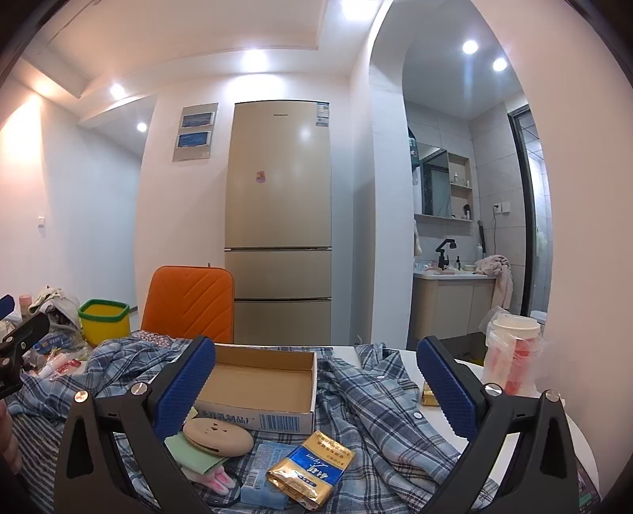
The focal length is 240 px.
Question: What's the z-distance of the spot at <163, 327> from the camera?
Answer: About 649 millimeters

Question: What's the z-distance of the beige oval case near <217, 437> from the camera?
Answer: About 195 millimeters

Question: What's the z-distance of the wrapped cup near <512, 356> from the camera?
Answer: About 246 millimeters

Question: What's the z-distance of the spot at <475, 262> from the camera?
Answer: About 1649 millimeters

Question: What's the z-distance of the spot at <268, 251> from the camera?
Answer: About 1133 millimeters

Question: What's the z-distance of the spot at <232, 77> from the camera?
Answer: About 1487 millimeters

